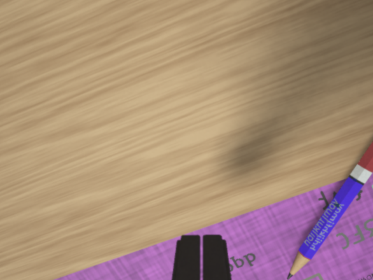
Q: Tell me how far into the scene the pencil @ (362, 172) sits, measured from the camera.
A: 12.5 cm
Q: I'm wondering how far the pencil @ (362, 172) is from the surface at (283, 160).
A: 3.1 cm
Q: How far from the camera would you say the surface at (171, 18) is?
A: 12.1 cm
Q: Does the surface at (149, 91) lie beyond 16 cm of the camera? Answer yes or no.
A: no
